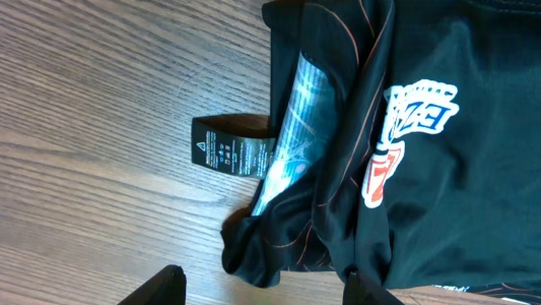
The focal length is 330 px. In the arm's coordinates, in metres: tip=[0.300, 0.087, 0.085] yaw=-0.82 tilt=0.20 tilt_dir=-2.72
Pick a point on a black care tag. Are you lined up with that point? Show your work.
Black care tag: pixel (238, 156)
Spot straight below the gripper: (277, 129)
Offset right in the picture ≈ -0.021 m
Offset up in the picture ≈ -0.018 m
Picture right, in the arm's axes = (cos(yaw), sin(yaw)) = (cos(-0.82), sin(-0.82)) = (0.682, -0.731)
Picture up, in the arm's axes = (-sin(yaw), cos(yaw)) = (0.731, 0.682)
Move = offset right × picture right + offset up × picture up = -0.021 × (0.682, -0.731) + (-0.018) × (0.731, 0.682) = (-0.027, 0.003) m
New position = tip + move = (0.300, 0.087) + (-0.027, 0.003) = (0.273, 0.090) m
Length of the move = √((-0.027)² + 0.003²) = 0.027 m
Lined up (within 0.02 m)? 0.027 ≥ 0.02, so no
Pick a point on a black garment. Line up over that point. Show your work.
Black garment: pixel (479, 221)
Spot straight below the gripper: (277, 129)
Offset right in the picture ≈ 0.113 m
Offset up in the picture ≈ -0.048 m
Picture right, in the arm's axes = (cos(yaw), sin(yaw)) = (cos(-0.82), sin(-0.82)) = (0.682, -0.731)
Picture up, in the arm's axes = (-sin(yaw), cos(yaw)) = (0.731, 0.682)
Move = offset right × picture right + offset up × picture up = 0.113 × (0.682, -0.731) + (-0.048) × (0.731, 0.682) = (0.042, -0.115) m
New position = tip + move = (0.300, 0.087) + (0.042, -0.115) = (0.342, -0.028) m
Length of the move = √(0.042² + (-0.115)²) = 0.122 m
Lined up already (within 0.02 m)? 0.122 ≥ 0.02, so no
